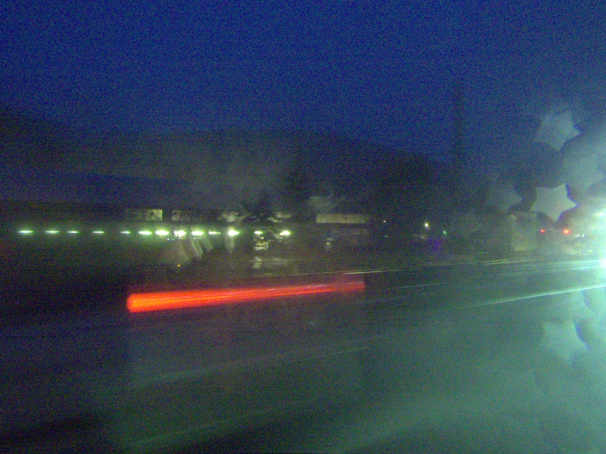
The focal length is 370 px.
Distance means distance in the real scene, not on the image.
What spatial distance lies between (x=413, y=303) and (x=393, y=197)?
52.3m

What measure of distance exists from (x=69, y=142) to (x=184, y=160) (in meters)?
0.56

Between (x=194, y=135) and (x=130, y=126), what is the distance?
36 cm

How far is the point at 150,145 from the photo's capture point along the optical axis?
2.04 m

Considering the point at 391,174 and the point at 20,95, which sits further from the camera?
the point at 391,174

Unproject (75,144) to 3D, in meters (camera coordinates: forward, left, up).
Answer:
(1.80, 1.12, 0.39)

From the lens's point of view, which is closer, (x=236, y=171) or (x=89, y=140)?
(x=89, y=140)

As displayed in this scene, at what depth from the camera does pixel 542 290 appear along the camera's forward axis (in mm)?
10767

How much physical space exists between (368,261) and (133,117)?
1658 millimetres

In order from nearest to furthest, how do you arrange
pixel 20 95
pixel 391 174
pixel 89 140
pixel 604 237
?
1. pixel 20 95
2. pixel 89 140
3. pixel 604 237
4. pixel 391 174

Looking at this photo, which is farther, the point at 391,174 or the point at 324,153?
the point at 391,174

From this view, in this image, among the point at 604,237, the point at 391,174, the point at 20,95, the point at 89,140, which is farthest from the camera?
the point at 391,174

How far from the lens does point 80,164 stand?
1815 millimetres

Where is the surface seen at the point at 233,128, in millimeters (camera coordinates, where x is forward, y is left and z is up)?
(2208, 418, 561)

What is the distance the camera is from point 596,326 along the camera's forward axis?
631 cm

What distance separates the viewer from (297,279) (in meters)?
2.43

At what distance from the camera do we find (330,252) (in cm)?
261

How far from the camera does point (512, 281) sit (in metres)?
11.4

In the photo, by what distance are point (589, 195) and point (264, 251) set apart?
38191 millimetres

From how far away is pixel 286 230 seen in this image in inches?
96.8

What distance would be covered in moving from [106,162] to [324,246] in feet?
4.73

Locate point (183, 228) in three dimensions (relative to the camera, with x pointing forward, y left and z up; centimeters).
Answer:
(202, 66, -1)

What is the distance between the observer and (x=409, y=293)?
28.3 feet
